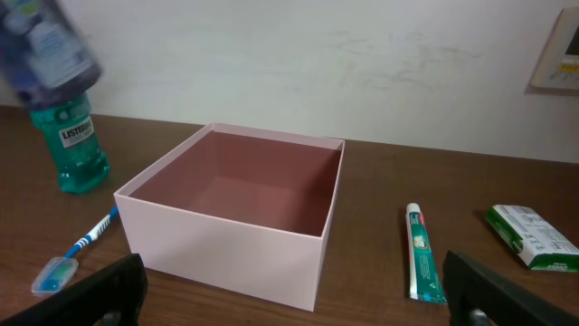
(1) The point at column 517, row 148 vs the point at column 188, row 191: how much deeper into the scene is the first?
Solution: 19 centimetres
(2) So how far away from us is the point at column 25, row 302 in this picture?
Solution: 27 centimetres
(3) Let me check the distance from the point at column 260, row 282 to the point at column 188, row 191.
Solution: 17 centimetres
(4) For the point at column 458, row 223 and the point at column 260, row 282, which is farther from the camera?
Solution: the point at column 458, row 223
